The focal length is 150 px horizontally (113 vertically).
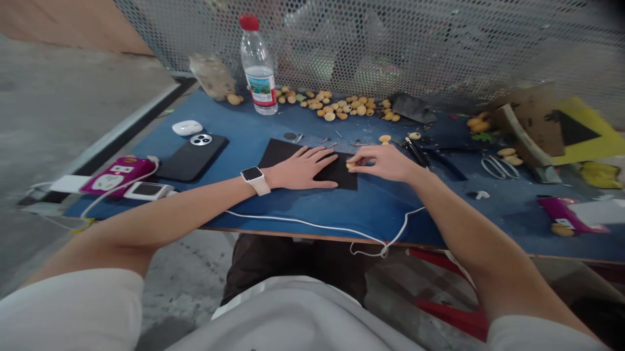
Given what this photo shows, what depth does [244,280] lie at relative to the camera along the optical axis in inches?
16.41

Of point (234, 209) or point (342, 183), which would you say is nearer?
point (234, 209)

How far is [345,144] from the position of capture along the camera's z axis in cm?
40.4

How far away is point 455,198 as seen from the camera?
10.11 inches

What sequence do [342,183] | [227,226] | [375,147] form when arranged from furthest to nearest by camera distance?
[342,183] > [375,147] > [227,226]

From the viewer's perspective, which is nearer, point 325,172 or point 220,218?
point 220,218

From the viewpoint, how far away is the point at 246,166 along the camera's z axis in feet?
1.12

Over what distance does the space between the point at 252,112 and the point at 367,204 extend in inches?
17.99

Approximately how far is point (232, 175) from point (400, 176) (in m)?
0.34

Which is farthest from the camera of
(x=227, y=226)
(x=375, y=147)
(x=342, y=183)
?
(x=342, y=183)

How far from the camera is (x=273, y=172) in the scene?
0.28 m

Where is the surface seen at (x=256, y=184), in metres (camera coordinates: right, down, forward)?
(-0.089, 0.015, 0.254)

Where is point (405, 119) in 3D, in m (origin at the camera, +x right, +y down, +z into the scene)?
(0.308, -0.247, 0.489)

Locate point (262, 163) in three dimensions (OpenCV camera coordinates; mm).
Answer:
(-111, -43, 359)

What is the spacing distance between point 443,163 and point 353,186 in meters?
0.28

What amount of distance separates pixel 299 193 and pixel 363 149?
17.9 centimetres

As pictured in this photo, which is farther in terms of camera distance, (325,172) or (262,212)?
(325,172)

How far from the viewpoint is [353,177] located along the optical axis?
1.143 ft

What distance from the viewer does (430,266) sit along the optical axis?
101.0 cm

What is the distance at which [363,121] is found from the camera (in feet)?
1.54

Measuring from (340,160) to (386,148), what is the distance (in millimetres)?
104

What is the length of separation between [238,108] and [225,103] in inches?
1.64

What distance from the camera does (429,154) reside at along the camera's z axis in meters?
0.41
